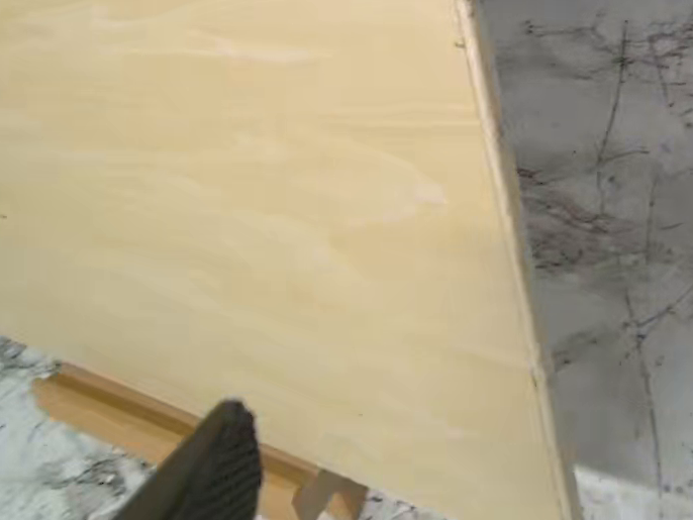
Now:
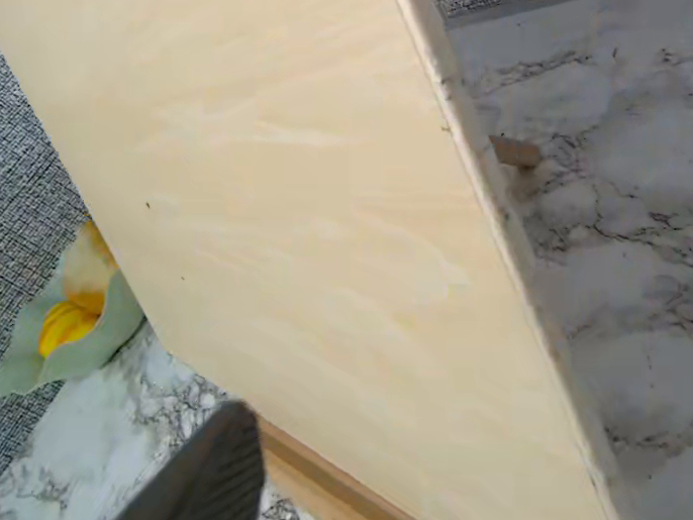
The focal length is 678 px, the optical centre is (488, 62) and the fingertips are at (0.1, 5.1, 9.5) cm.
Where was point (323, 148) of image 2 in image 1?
[292, 60]
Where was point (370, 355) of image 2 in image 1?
[287, 284]
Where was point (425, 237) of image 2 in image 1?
[400, 155]
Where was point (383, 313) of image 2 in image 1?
[315, 238]
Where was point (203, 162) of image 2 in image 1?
[88, 77]
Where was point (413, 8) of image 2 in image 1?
out of view
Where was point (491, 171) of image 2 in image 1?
[495, 89]
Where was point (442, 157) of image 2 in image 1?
[448, 72]
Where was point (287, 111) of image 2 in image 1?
[242, 22]
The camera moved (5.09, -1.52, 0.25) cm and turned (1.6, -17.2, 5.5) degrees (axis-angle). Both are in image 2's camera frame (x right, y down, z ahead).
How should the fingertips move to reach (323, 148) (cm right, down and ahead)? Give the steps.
Same point in image 1: (292, 60)
Lens distortion: small
Without the rotation = (292, 60) rotated by (-1.6, 17.2, -5.5) degrees = (502, 87)
Shift in x = 502 - 323 = 179 px
Pixels from centre = 502 - 488 = 14 px
Depth = (focal length · move right - pixels from centre · move ahead) / shift = (678 · 5.09 - 14 · 0.25) / 179 = (3451.02 - 3.5) / 179 = 3447.52 / 179 = 19.3 cm
Right of the camera = (x - centre x) · depth / focal length = (323 - 488) · 19.3 / 678 = -4.7 cm
Down from the camera = (y - centre y) · depth / focal length = (148 - 62) · 19.3 / 678 = 2.4 cm
Offset = (right, down, depth) - fingertips = (-4.7, 2.4, 19.3) - (0.1, 5.1, 9.5) = (-4.8, -2.7, 9.8) cm
Between the fingers? no
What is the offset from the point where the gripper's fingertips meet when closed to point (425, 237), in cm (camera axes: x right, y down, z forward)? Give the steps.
Same point in image 1: (400, 155)
Lens distortion: small
Without the rotation = (400, 155) rotated by (-1.6, 17.2, -5.5) degrees = (615, 174)
Shift in x = 615 - 425 = 190 px
Pixels from centre = 615 - 488 = 127 px
Depth = (focal length · move right - pixels from centre · move ahead) / shift = (678 · 5.09 - 127 · 0.25) / 190 = (3451.02 - 31.75) / 190 = 3419.27 / 190 = 18.0 cm
Right of the camera ≈ -1.7 cm
Down from the camera ≈ 4.4 cm
Offset = (right, down, depth) - fingertips = (-1.7, 4.4, 18.0) - (0.1, 5.1, 9.5) = (-1.8, -0.7, 8.5) cm
Between the fingers? no
